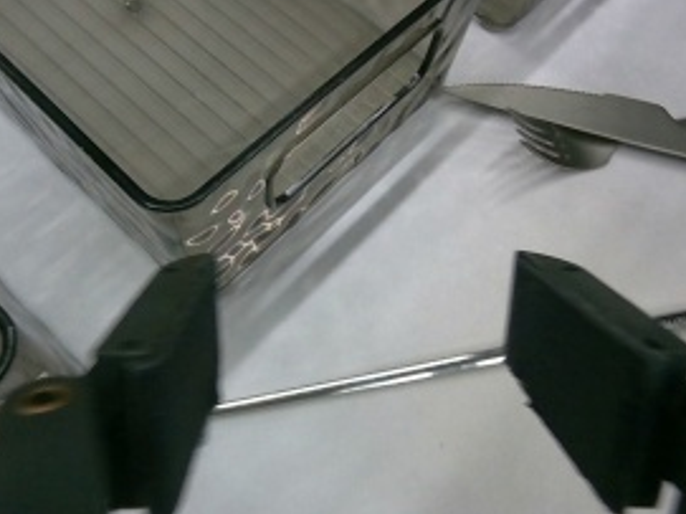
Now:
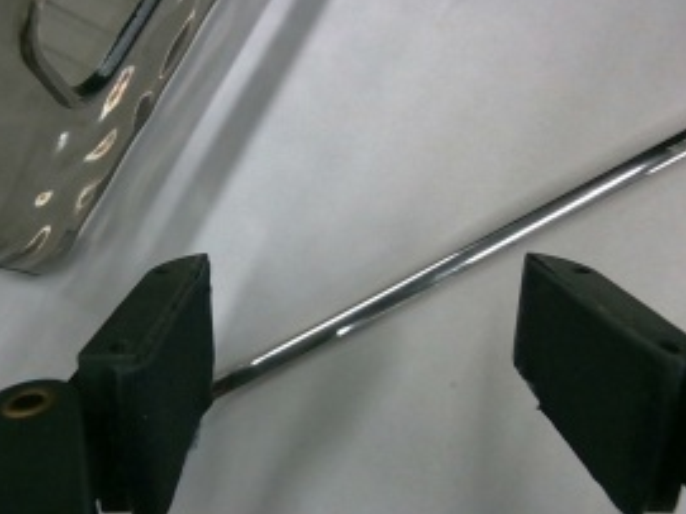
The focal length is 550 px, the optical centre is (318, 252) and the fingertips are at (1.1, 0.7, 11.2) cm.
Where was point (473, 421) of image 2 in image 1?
[451, 474]
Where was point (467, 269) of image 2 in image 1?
[468, 370]
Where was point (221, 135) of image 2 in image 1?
[332, 247]
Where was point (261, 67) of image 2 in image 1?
[368, 214]
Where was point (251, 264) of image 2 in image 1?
[330, 328]
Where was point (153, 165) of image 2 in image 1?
[287, 254]
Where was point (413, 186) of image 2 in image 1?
[445, 308]
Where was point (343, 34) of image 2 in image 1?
[422, 207]
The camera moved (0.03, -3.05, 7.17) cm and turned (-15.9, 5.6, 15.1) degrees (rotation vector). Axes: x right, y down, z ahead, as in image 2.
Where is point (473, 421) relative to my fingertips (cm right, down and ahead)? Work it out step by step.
Match in image 1: (451, 474)
Lens distortion: small
Corrected for the turn = (451, 474) rotated by (15.9, -5.6, -15.1) degrees = (419, 278)
Shift in y = 278 - 421 = -143 px
Pixels from centre = 278 - 252 = 26 px
Depth = (focal length * move down - pixels from centre * move ahead) / shift = (550 * (-3.05) - 26 * 7.17) / (-143) = (-1677.5 - 186.42) / (-143) = -1863.92 / (-143) = 13.0 cm
Right of the camera = (x - centre x) * depth / focal length = (473 - 318) * 13.0 / 550 = 3.7 cm
Down from the camera = (y - centre y) * depth / focal length = (421 - 252) * 13.0 / 550 = 4.0 cm
From the fingertips = (right, down, depth) - fingertips = (3.7, 4.0, 13.0) - (1.1, 0.7, 11.2) = (2.6, 3.3, 1.8) cm
If I closed now, would that point be between the fingertips? no
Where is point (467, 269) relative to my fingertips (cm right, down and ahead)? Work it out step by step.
Match in image 1: (468, 370)
Lens distortion: small
Corrected for the turn = (468, 370) rotated by (15.9, -5.6, -15.1) degrees = (415, 182)
Shift in y = 182 - 269 = -87 px
Pixels from centre = 182 - 252 = -70 px
Depth = (focal length * move down - pixels from centre * move ahead) / shift = (550 * (-3.05) - (-70) * 7.17) / (-87) = (-1677.5 - (-501.9)) / (-87) = -1175.6 / (-87) = 13.5 cm
Right of the camera = (x - centre x) * depth / focal length = (467 - 318) * 13.5 / 550 = 3.7 cm
Down from the camera = (y - centre y) * depth / focal length = (269 - 252) * 13.5 / 550 = 0.4 cm
From the fingertips = (right, down, depth) - fingertips = (3.7, 0.4, 13.5) - (1.1, 0.7, 11.2) = (2.6, -0.3, 2.3) cm
If I closed now, would that point be between the fingertips? no
